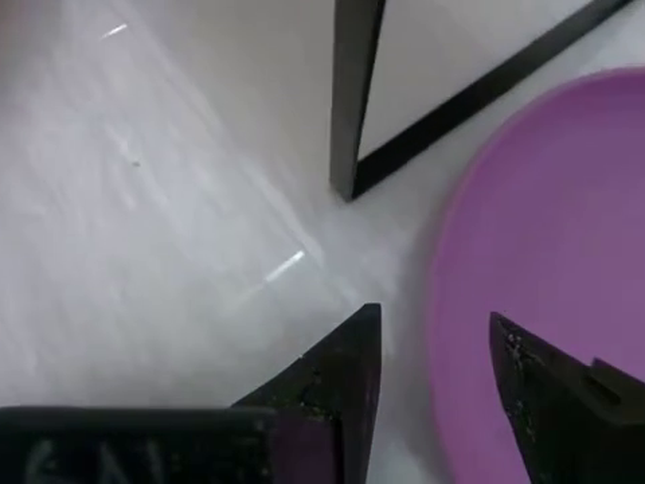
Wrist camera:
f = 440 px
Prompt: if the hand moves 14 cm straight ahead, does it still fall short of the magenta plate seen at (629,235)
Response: no

